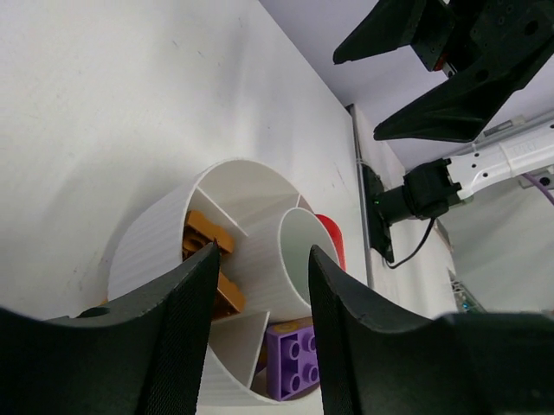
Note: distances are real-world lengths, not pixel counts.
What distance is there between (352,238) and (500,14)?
362 millimetres

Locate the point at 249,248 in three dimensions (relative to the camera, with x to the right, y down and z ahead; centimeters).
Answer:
(-1.4, 2.1, 18.6)

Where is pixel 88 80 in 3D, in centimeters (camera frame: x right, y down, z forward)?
(-14.5, -10.0, 26.0)

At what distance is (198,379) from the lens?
0.376 feet

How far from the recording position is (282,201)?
26.2cm

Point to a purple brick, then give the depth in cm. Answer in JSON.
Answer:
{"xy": [295, 355], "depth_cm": 17.3}

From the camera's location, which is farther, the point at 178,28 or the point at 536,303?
the point at 536,303

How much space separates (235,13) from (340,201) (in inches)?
12.90

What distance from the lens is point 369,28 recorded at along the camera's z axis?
0.285m

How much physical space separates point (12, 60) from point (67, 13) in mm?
75

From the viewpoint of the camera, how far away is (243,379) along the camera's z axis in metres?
0.163

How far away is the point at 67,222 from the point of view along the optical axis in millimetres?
211

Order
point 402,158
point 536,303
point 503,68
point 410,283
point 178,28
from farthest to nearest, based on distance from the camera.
point 536,303, point 402,158, point 410,283, point 178,28, point 503,68

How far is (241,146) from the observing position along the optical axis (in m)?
0.390

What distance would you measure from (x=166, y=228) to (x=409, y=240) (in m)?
0.710

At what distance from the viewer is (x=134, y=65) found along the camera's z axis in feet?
0.997

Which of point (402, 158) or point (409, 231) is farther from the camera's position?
point (402, 158)

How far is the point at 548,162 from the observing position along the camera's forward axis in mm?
488
